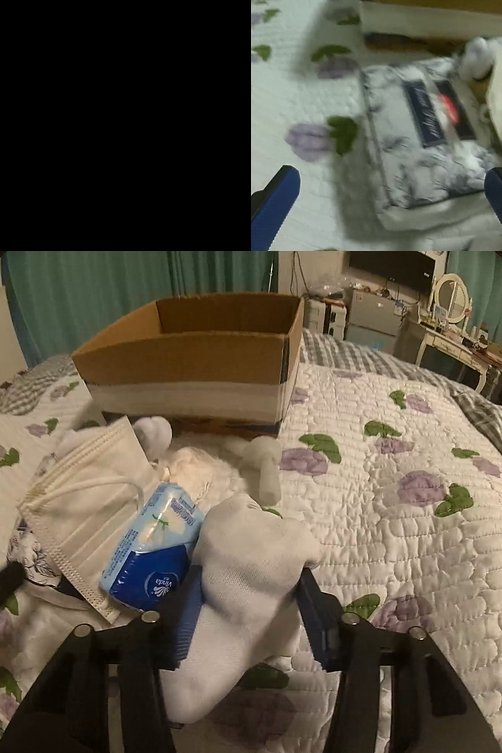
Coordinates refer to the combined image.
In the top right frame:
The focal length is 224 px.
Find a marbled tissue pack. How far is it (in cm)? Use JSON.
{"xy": [426, 129], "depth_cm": 13.2}
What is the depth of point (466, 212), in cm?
12.9
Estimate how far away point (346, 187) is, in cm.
16.6
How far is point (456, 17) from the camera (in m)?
0.23
